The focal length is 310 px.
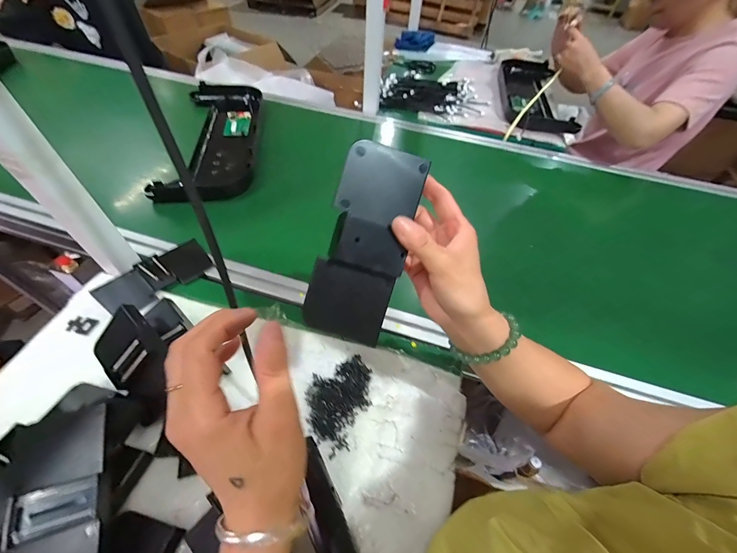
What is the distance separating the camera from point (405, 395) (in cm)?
42.0

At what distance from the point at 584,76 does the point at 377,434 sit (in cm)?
99.4

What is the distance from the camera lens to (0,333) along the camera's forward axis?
127.4cm

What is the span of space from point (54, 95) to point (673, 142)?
1990 mm

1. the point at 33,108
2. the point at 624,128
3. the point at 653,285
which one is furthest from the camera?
the point at 33,108

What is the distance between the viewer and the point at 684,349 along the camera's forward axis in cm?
80.0

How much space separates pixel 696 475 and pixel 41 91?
180.6 centimetres

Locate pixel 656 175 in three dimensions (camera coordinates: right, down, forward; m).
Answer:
(0.747, -0.261, 0.804)

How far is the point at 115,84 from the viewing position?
1.208 m

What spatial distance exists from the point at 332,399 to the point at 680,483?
1.066 ft

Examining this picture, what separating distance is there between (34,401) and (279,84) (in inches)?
61.43

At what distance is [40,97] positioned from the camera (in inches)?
43.58

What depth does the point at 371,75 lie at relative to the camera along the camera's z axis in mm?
863

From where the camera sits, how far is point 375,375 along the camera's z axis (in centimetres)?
43.3

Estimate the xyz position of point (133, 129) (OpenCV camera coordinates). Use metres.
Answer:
(-1.002, -0.628, 1.323)

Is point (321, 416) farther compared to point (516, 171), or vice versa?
point (516, 171)

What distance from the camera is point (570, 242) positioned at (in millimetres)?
981

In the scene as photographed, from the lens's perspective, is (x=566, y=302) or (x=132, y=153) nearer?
(x=566, y=302)

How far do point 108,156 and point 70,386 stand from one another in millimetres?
1338

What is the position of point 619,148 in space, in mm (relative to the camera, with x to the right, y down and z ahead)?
(689, -351, 853)

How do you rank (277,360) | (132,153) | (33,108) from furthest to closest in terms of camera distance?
(132,153), (33,108), (277,360)

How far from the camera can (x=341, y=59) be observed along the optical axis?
5.818 feet
